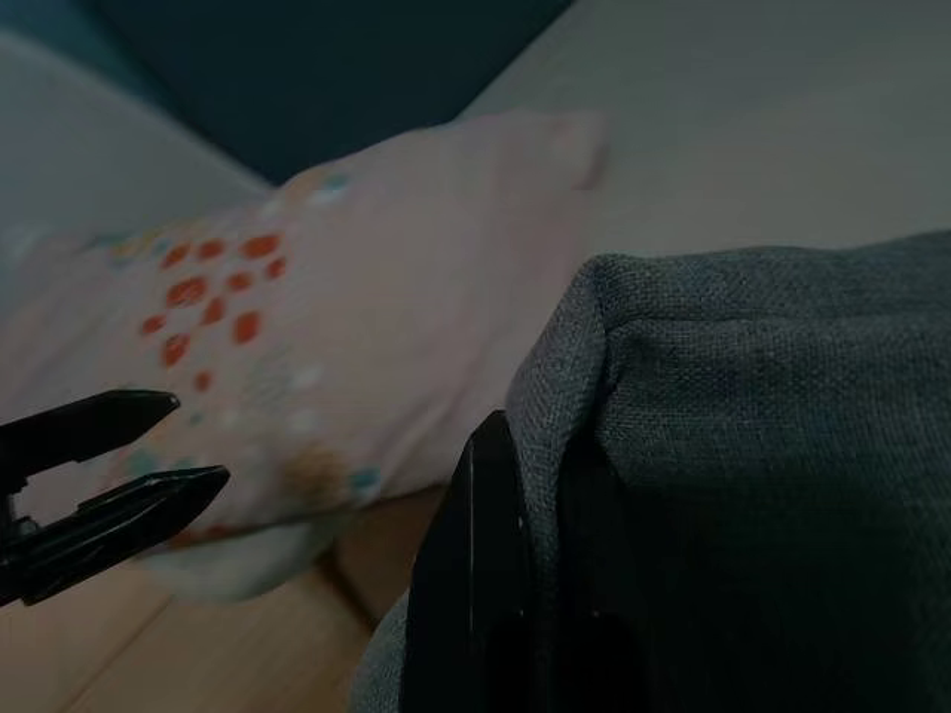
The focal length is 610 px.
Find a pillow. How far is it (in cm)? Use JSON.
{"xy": [335, 326], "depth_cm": 47.2}
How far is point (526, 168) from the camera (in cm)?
57.4
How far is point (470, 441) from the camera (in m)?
0.087
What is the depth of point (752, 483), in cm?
8.8
